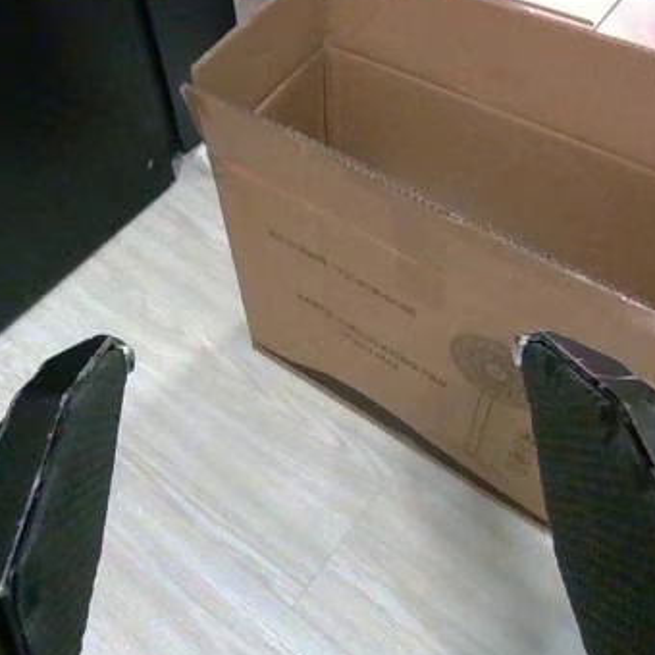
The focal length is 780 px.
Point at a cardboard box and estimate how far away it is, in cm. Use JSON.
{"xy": [511, 243], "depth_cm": 46.2}
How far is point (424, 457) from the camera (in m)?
0.785
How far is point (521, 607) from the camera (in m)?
0.696
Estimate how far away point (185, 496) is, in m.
0.783
